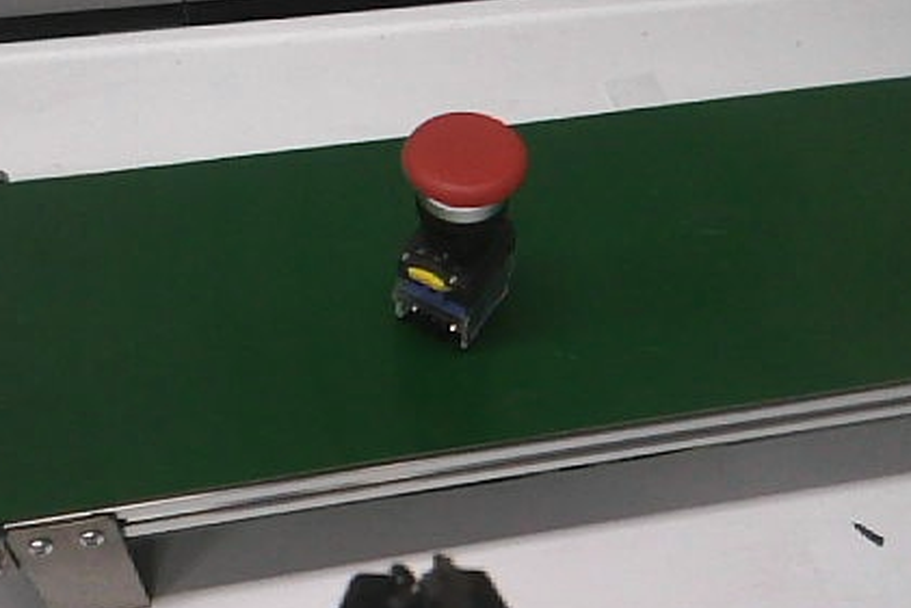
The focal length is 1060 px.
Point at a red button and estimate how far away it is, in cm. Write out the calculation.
Position in the image: (461, 159)
Endpoints: (403, 160), (526, 160)
Size in the image = 526 - 403 = 123 px
Physical size ≈ 3.8 cm
Depth = focal length * physical size / size in the image = 1060 * 3.8 / 123 = 32.7 cm
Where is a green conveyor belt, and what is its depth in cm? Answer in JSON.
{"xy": [85, 342], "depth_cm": 37.1}
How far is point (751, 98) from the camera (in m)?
0.454
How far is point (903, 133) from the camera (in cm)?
44.5
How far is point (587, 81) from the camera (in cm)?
56.3
